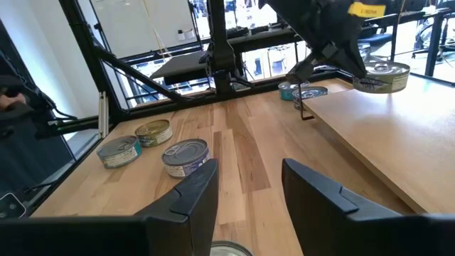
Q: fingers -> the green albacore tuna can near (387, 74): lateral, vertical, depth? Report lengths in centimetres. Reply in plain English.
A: Expressed in the hand's own frame, the displacement to the green albacore tuna can near (387, 74) is 24.9 cm right, 0.7 cm up and 29.6 cm forward.
